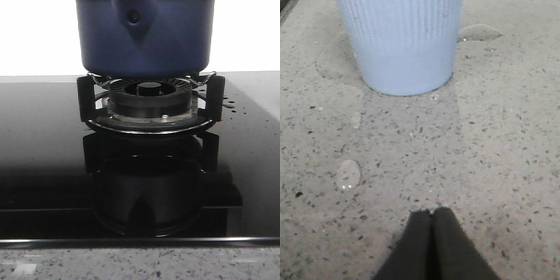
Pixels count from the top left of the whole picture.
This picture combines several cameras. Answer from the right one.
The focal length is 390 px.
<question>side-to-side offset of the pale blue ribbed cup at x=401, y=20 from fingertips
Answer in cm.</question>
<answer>left 1.7 centimetres</answer>
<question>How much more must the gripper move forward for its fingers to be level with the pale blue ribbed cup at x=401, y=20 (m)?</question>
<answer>~0.097 metres</answer>
